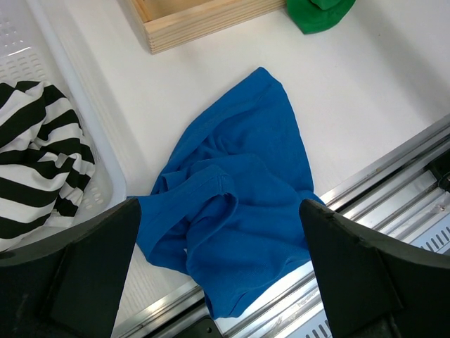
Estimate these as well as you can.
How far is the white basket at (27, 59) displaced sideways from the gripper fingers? 29.4 cm to the left
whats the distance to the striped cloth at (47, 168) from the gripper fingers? 24.1 cm
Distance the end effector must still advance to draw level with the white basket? 30.1 cm
